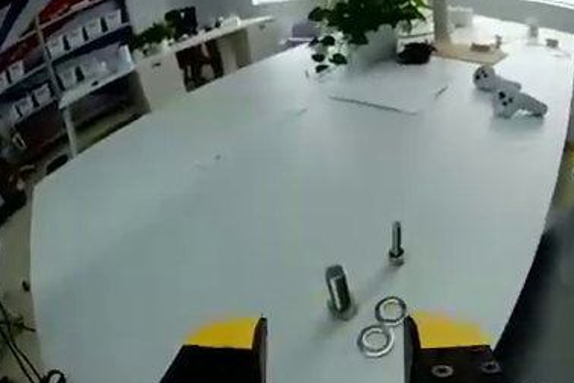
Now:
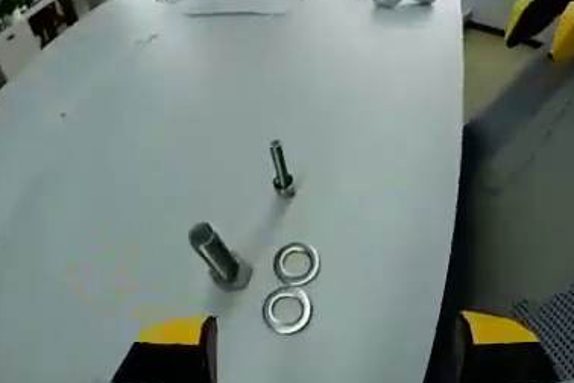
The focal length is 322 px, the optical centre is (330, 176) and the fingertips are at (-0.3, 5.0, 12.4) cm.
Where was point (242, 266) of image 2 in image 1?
[352, 304]
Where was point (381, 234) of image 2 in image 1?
[459, 304]
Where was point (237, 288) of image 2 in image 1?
[345, 318]
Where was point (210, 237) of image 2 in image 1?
[339, 275]
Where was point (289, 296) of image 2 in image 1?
[381, 331]
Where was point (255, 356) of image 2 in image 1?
[344, 369]
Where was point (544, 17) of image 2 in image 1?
out of view
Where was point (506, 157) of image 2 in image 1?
[570, 262]
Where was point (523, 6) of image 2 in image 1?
out of view
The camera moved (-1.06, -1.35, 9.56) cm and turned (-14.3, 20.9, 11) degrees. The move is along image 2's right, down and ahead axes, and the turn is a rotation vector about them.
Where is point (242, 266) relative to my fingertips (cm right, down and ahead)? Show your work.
Match in image 1: (352, 304)
Lens distortion: too large to triangulate
Depth: about 24.0 cm
Right of the camera: about -6.9 cm
Down from the camera: about 7.1 cm
Offset = (right, down, depth) - fingertips = (-6.9, 7.1, 24.0) - (-0.3, 5.0, 12.4) = (-6.6, 2.1, 11.6) cm
Between the fingers? no
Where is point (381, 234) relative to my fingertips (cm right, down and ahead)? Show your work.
Match in image 1: (459, 304)
Lens distortion: too large to triangulate
Depth: about 25.8 cm
Right of the camera: about 4.2 cm
Down from the camera: about 4.8 cm
Offset = (right, down, depth) - fingertips = (4.2, 4.8, 25.8) - (-0.3, 5.0, 12.4) = (4.5, -0.2, 13.4) cm
Between the fingers? no
